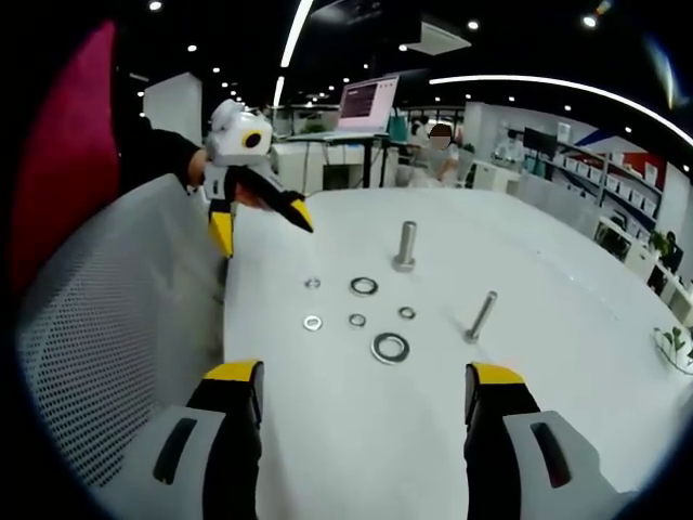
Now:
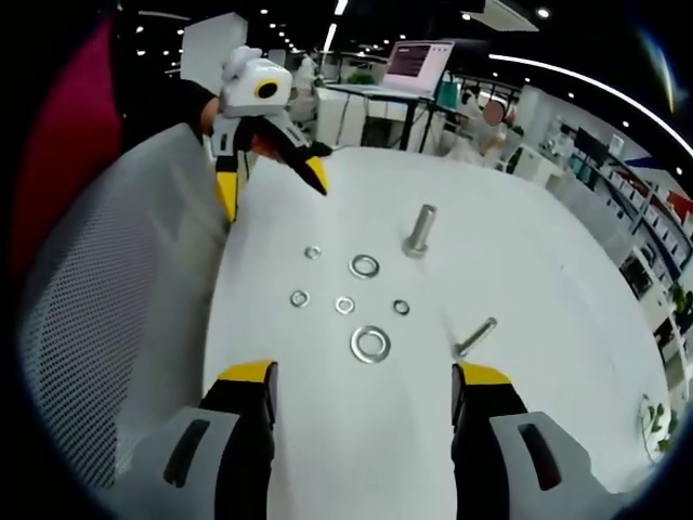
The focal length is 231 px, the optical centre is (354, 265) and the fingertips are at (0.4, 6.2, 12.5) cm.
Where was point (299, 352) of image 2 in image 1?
[324, 368]
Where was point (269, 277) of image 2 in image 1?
[277, 310]
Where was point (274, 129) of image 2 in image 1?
[258, 177]
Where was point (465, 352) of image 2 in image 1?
[476, 334]
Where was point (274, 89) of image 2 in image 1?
[258, 139]
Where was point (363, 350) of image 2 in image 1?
[384, 354]
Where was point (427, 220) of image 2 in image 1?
[410, 234]
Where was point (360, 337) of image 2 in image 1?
[378, 343]
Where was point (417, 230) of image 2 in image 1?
[403, 246]
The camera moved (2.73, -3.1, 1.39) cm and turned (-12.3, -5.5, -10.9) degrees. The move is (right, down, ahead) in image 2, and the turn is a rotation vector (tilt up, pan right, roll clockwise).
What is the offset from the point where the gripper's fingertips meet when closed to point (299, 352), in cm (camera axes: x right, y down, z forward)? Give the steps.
Match in image 1: (324, 368)
Lens distortion: small
Corrected for the turn = (324, 368) rotated by (12.3, 5.5, 10.9) degrees = (335, 308)
Parallax in y = 308 - 352 = -44 px
Pixels from centre = 308 - 265 = 43 px
Depth = (focal length · move down - pixels from centre · move ahead) / parallax = (231 · (-3.1) - 43 · 1.39) / (-44) = (-716.1 - 59.77) / (-44) = -775.87 / (-44) = 17.6 cm
Right of the camera ≈ -4.5 cm
Down from the camera ≈ 7.1 cm
Offset = (right, down, depth) - fingertips = (-4.5, 7.1, 17.6) - (0.4, 6.2, 12.5) = (-4.9, 0.9, 5.1) cm
Is that point where the fingertips would close? no
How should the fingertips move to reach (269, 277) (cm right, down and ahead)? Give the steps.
Match in image 1: (277, 310)
Lens distortion: small
Corrected for the turn = (277, 310) rotated by (12.3, 5.5, 10.9) degrees = (299, 247)
Parallax in x = 299 - 269 = 30 px
Pixels from centre = 299 - 354 = -55 px
Depth = (focal length · move right - pixels from centre · move ahead) / parallax = (231 · 2.73 - (-55) · 1.39) / 30 = (630.63 - (-76.45)) / 30 = 707.08 / 30 = 23.6 cm
Right of the camera ≈ -9.2 cm
Down from the camera ≈ 1.3 cm
Offset = (right, down, depth) - fingertips = (-9.2, 1.3, 23.6) - (0.4, 6.2, 12.5) = (-9.6, -4.9, 11.1) cm
Is that point where the fingertips would close? no
